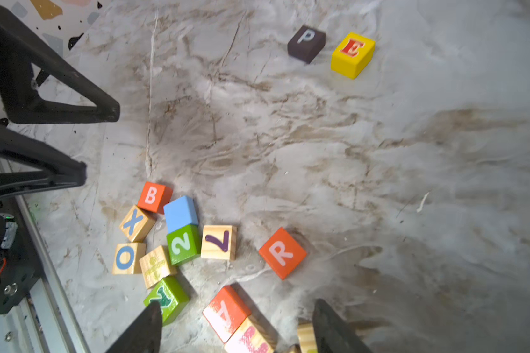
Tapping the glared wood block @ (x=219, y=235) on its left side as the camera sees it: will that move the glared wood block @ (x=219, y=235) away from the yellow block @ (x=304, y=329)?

No.

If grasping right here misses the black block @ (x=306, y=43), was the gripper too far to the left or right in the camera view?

Left.

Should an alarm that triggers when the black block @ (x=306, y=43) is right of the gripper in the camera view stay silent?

No.

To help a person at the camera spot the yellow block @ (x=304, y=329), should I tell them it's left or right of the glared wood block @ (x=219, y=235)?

Right.

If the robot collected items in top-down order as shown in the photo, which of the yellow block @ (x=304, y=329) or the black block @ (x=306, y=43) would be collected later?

The yellow block.

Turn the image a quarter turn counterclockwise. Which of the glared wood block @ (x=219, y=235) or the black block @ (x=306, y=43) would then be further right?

The glared wood block.

